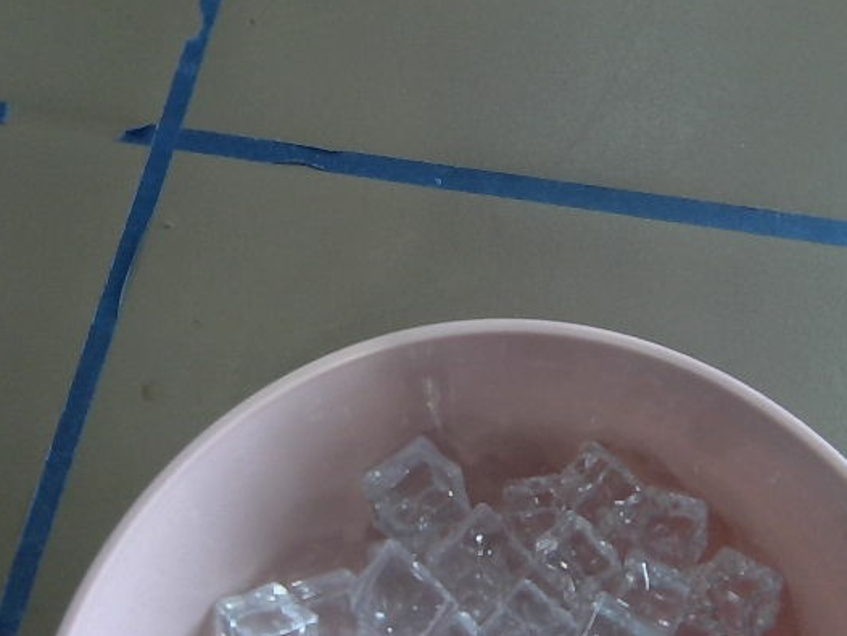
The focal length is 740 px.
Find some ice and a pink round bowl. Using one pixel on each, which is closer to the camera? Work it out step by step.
Ice: at (414, 490), depth ≈ 22.0 cm
Pink round bowl: at (260, 503), depth ≈ 19.9 cm
Depths: 19.9 < 22.0
Closer: pink round bowl
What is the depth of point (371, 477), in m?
0.218
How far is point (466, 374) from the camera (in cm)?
18.7
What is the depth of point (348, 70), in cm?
30.3
